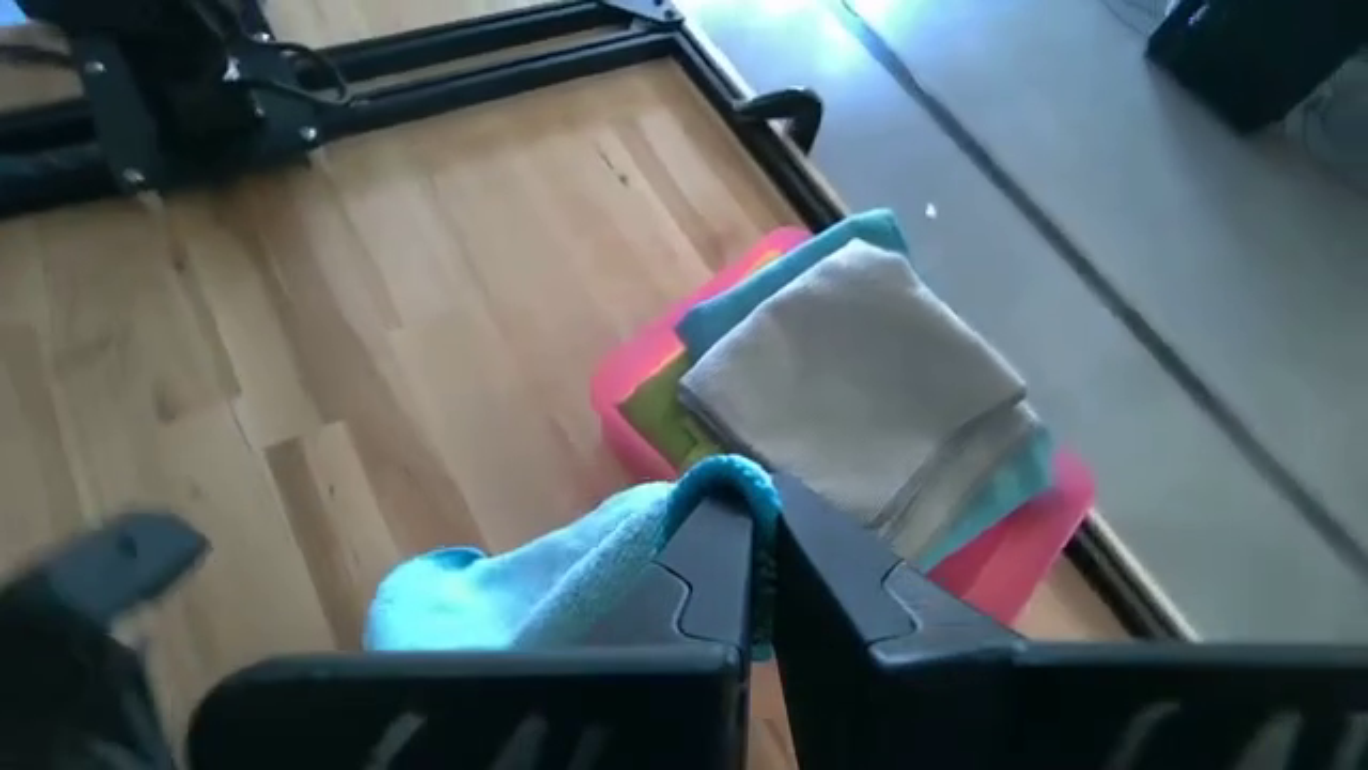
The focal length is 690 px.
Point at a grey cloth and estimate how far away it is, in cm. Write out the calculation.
Position in the image: (851, 386)
Edge pixels: (764, 301), (964, 501)
Span in the image = √((964 − 764)² + (501 − 301)²) = 283 px
Physical span ≈ 15.7 cm
Depth = focal length × physical span / span in the image = 690 × 15.7 / 283 = 38.3 cm
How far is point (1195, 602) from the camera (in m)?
1.423
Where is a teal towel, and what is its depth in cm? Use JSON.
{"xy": [706, 324], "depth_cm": 41.1}
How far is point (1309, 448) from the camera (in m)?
1.661
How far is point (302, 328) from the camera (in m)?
0.441
